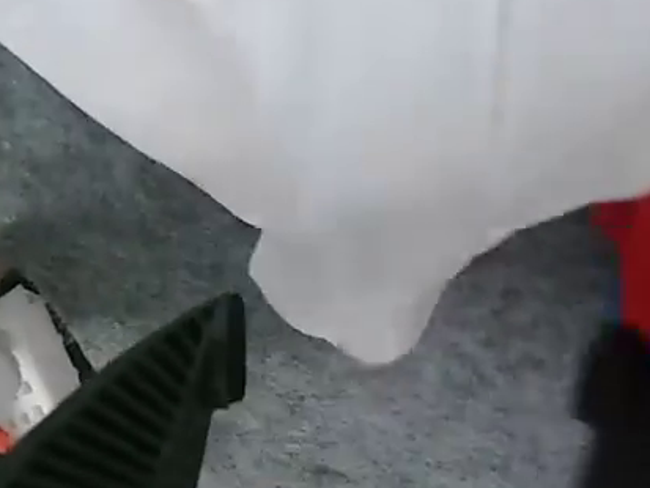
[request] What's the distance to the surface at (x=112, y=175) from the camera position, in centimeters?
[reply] Roughly 18.5 cm.
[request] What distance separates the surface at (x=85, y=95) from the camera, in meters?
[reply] Depth: 0.172 m.
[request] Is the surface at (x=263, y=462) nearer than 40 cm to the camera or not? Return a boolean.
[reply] True
